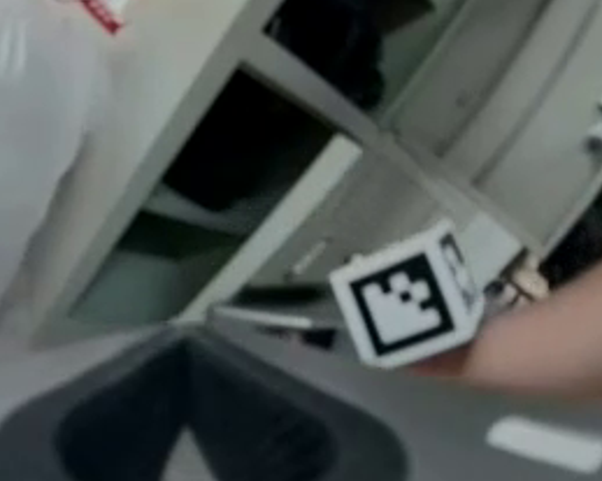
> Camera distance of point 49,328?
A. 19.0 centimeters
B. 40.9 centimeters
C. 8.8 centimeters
B
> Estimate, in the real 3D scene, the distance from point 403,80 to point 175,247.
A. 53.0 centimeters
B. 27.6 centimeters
A
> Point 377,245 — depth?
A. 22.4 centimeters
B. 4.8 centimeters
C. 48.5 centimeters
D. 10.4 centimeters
C
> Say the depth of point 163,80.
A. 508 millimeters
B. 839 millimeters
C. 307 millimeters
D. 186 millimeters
C
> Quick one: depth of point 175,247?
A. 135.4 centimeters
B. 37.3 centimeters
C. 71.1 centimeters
C
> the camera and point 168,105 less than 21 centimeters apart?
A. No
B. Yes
A
